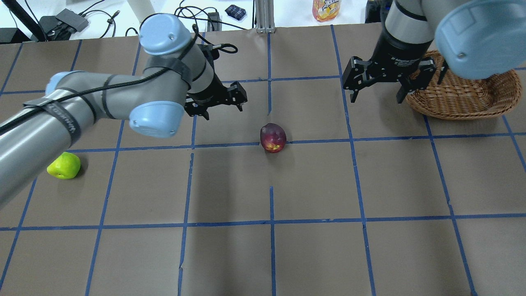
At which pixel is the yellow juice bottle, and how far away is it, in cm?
(323, 10), 114.1 cm
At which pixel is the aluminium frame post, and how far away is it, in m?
(265, 22), 1.025 m
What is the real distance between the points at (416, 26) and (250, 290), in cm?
66.1
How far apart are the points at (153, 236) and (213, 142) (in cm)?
31.8
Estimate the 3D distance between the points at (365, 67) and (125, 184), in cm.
73.3
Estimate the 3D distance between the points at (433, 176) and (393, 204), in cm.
14.9
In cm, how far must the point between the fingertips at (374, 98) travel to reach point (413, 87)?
7.2
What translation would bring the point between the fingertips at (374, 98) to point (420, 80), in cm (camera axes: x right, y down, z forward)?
6.3, -2.4, -5.2
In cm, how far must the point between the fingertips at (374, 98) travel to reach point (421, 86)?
8.6
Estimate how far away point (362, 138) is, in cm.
87.2
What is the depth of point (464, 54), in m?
0.27
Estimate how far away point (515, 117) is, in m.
0.87
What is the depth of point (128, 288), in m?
0.74
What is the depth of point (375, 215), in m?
0.78
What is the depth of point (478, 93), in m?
0.90
